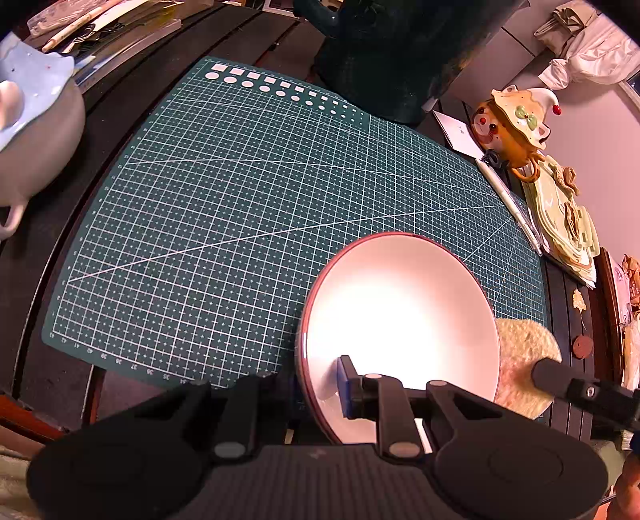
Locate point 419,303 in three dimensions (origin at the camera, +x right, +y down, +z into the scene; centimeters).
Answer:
(5.6, 0.5, 15.5)

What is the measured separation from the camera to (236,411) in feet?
0.241

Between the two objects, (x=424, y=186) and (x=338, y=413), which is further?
(x=424, y=186)

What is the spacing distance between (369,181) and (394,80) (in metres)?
0.118

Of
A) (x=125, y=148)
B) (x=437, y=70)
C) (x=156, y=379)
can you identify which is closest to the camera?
(x=156, y=379)

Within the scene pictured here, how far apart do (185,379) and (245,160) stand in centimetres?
15.5

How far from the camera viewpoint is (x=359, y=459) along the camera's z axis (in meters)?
0.056

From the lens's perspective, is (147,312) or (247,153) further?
(247,153)

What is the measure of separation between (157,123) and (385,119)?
224 millimetres

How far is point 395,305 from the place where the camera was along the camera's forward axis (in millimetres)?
152

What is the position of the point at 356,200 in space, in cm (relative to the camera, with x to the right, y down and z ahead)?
(3.0, -7.2, 22.2)

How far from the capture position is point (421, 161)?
0.269 metres

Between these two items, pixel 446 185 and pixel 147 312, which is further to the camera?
pixel 446 185

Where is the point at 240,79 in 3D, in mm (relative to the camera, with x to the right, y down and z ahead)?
(-74, -205, 224)

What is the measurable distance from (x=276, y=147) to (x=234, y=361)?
6.35 inches

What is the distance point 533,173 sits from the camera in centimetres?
29.5

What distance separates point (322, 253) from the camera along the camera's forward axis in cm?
19.8

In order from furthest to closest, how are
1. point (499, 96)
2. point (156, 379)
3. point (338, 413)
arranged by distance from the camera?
point (499, 96) > point (156, 379) > point (338, 413)

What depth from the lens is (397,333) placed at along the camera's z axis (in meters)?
0.153

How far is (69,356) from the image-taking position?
125 mm

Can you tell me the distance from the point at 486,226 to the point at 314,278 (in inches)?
8.24

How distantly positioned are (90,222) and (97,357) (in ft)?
0.286

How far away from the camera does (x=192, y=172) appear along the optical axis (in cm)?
18.2
